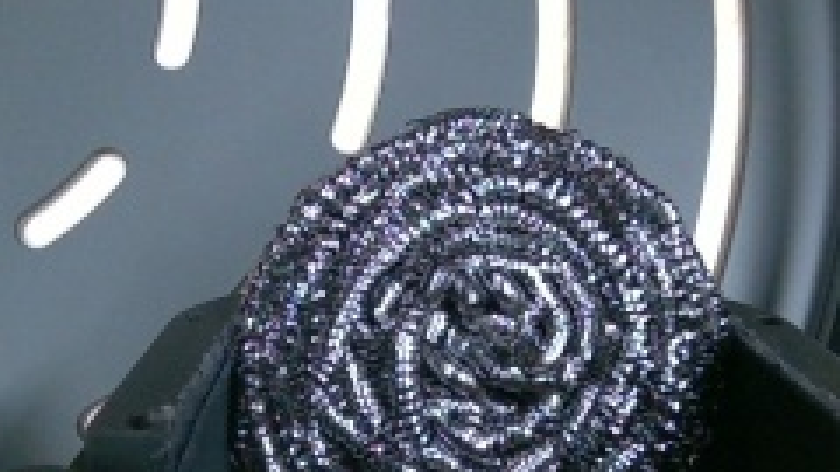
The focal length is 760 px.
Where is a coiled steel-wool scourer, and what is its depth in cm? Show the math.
Location: (484, 316)
Edges: (251, 285), (706, 437)
Span in pixels = sqrt((706 - 251)^2 + (437 - 285)^2) = 480 px
Actual span: about 5.4 cm
Distance = focal length * actual span / span in pixels = 760 * 5.4 / 480 = 8.6 cm
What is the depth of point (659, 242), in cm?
8.5
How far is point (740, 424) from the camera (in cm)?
8.7
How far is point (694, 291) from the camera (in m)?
0.086
